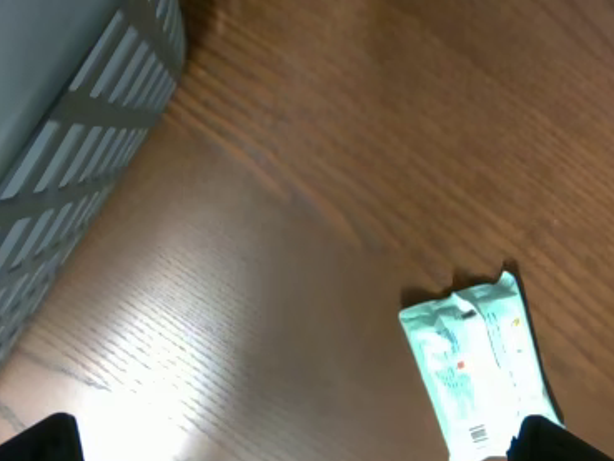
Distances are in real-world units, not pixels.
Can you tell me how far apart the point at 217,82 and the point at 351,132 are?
9.6 cm

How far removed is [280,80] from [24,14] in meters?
0.263

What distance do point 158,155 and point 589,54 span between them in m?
0.298

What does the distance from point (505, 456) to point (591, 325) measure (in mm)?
116

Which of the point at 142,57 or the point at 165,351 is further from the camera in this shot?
the point at 165,351

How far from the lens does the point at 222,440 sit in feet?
1.275

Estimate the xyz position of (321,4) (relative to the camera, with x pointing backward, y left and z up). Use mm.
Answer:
(-360, -9, 148)

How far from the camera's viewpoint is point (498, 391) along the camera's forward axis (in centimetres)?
37.3

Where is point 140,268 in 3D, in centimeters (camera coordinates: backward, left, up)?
(-37.2, 11.6, -2.7)

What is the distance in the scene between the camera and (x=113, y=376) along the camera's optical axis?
38.0cm

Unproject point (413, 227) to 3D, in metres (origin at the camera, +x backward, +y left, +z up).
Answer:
(-0.378, -0.073, 0.002)

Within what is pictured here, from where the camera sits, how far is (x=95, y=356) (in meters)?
0.378

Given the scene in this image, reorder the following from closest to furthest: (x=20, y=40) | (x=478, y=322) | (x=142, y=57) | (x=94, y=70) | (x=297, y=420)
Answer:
1. (x=20, y=40)
2. (x=94, y=70)
3. (x=142, y=57)
4. (x=478, y=322)
5. (x=297, y=420)

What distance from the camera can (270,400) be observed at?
1.269 ft

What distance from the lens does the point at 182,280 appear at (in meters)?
0.375

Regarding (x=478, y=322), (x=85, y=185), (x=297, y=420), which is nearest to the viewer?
(x=85, y=185)

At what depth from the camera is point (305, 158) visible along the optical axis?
370mm

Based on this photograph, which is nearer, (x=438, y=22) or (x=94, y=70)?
(x=94, y=70)

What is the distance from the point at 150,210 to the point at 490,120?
0.239 metres

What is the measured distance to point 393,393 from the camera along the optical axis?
39.1cm

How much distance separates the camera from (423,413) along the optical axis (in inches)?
15.48

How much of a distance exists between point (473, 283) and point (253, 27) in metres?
0.231

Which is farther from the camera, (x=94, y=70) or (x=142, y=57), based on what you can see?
(x=142, y=57)
